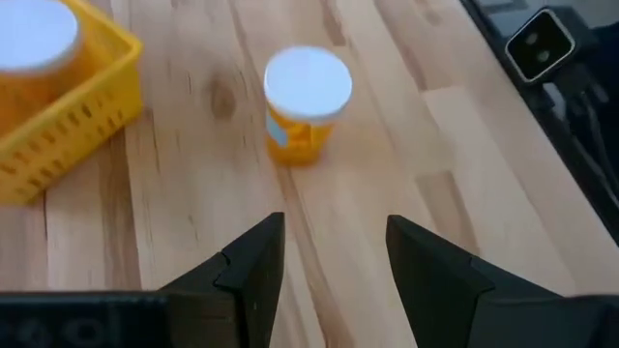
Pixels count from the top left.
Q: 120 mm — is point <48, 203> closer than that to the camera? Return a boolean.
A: False
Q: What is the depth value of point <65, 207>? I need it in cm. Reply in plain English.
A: Point <65, 207> appears at a camera distance of 17.8 cm.
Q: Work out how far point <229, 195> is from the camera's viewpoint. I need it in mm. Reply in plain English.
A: Point <229, 195> is at a depth of 196 mm.
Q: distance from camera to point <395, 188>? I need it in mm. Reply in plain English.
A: The camera is separated from point <395, 188> by 217 mm.
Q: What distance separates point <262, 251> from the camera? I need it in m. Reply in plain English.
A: The camera is separated from point <262, 251> by 0.075 m.
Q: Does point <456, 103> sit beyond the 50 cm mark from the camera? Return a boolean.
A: False
